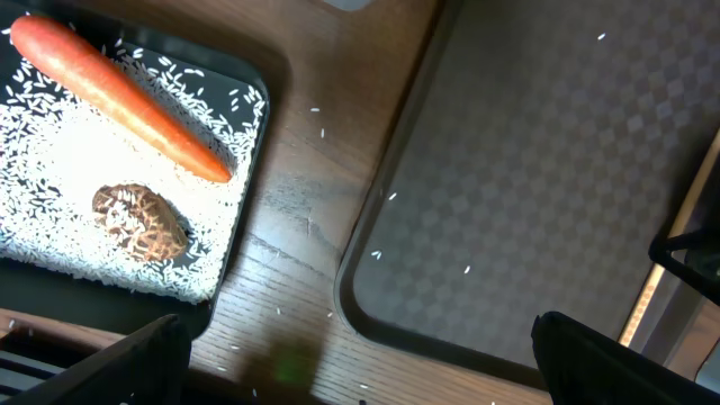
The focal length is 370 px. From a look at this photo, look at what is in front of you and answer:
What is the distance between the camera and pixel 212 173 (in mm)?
245

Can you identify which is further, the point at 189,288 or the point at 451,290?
the point at 451,290

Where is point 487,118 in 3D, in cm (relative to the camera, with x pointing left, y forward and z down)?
(-9.2, 26.8, -6.2)

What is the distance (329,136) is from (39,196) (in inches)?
7.84

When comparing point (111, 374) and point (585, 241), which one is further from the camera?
point (585, 241)

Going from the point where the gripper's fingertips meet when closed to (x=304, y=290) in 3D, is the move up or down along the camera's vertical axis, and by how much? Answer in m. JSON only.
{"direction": "down", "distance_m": 0.034}

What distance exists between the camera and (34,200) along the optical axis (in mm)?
244

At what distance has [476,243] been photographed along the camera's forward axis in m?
0.288

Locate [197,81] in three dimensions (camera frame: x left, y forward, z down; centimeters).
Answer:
(11.0, 24.1, -8.0)

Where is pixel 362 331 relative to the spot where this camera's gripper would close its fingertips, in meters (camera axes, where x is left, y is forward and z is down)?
(-0.001, 0.194, 0.068)

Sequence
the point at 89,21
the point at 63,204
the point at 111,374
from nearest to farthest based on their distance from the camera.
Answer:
the point at 111,374 < the point at 89,21 < the point at 63,204

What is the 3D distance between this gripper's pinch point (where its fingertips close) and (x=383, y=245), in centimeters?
18.6

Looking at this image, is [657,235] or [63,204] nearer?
[63,204]

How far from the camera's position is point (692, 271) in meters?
0.271

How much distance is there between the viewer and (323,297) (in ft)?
0.934

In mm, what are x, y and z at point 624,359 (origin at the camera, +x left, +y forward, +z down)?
(-49, 67, 29)

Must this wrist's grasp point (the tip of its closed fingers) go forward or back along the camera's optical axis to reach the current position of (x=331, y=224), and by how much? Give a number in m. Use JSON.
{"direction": "forward", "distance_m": 0.178}

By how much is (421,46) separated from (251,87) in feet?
0.393

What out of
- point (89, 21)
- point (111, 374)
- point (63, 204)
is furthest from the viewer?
point (63, 204)

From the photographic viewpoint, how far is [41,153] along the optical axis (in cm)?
23.8

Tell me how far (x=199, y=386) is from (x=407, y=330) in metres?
0.174

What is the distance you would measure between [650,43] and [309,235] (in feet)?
0.956

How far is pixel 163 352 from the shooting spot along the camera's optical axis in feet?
0.274

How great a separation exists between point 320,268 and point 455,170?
0.126m

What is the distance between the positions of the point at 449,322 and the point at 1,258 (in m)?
0.330

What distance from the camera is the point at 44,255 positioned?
253 mm

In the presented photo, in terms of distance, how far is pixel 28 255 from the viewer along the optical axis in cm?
25.2
